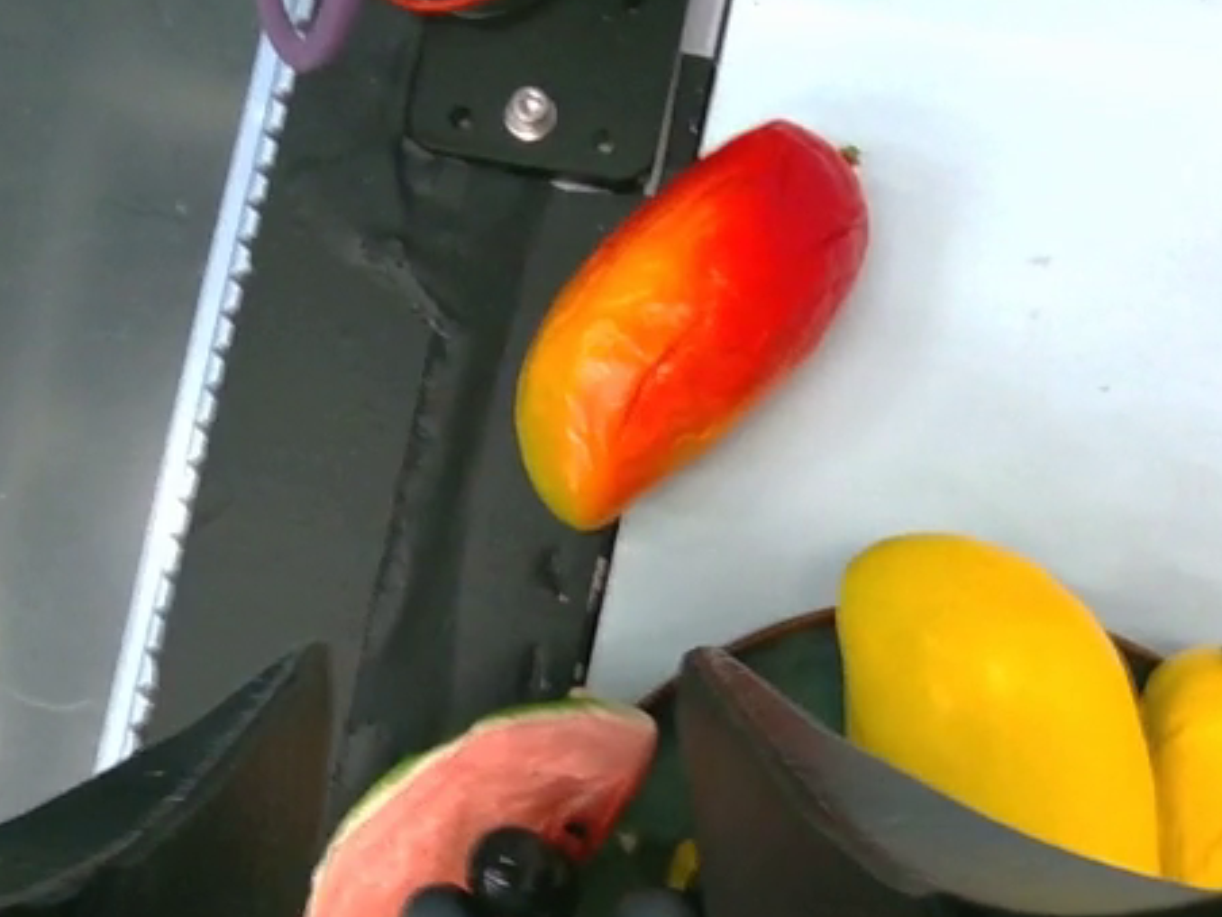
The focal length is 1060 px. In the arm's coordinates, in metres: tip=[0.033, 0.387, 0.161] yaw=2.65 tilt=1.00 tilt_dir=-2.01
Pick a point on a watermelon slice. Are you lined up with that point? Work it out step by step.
Watermelon slice: at (558, 769)
Where the gripper would land if lowered straight down: (554, 664)
Error right in the image: about 0.004 m
Error up in the image: about -0.023 m
Image right, in the arm's axes = (cos(yaw), sin(yaw)) = (cos(2.65), sin(2.65)) = (-0.882, 0.472)
Image up, in the arm's axes = (-sin(yaw), cos(yaw)) = (-0.472, -0.882)
Move = error right * image right + error up * image up = 0.004 * (-0.882, 0.472) + (-0.023) * (-0.472, -0.882) = (0.007, 0.022) m
Target = tip + move = (0.033, 0.387) + (0.007, 0.022) = (0.040, 0.409) m
Distance to move = sqrt(0.007^2 + 0.022^2) = 0.023 m
Lined up (within 0.02 m)? 0.023 >= 0.02, so no
